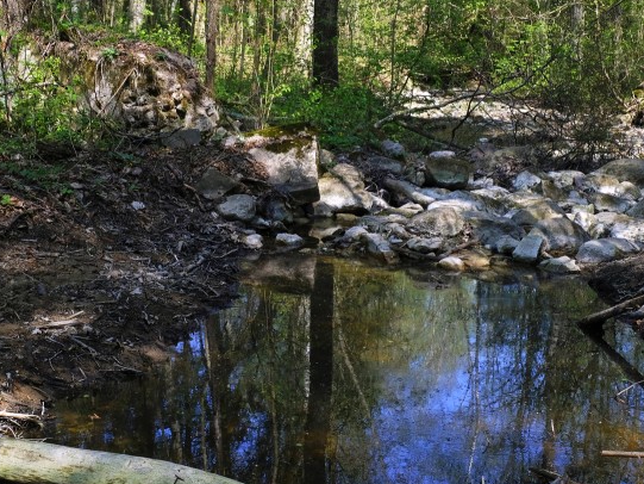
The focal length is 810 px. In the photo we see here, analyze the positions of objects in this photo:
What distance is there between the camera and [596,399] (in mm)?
5359

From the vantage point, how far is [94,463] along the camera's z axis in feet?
12.8

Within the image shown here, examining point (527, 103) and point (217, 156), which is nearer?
point (217, 156)

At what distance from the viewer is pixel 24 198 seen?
747cm

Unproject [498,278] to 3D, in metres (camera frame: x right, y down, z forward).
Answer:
(1.85, 0.38, 8.40)

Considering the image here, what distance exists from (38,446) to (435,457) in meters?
2.02

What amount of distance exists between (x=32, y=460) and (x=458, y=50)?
10.4 metres

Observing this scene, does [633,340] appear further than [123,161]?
No

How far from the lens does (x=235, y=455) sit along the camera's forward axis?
4.47 metres

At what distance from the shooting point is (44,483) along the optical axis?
153 inches

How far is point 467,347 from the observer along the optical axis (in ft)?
21.0

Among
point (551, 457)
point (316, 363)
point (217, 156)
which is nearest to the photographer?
point (551, 457)

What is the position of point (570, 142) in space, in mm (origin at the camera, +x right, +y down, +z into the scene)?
(4050, -1619, 12896)

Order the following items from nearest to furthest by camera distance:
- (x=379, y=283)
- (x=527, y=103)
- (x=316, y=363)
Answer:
(x=316, y=363) → (x=379, y=283) → (x=527, y=103)

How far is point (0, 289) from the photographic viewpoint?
606cm

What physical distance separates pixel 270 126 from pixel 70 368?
6.07m

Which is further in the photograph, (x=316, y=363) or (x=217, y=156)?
(x=217, y=156)

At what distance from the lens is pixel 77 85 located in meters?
9.76

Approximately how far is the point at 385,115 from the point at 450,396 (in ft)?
27.1

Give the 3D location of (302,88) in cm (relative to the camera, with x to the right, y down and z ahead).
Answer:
(-29, -247, 1316)

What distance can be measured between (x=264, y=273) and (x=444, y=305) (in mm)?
1855

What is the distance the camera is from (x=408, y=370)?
5854 mm

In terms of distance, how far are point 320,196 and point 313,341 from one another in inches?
161
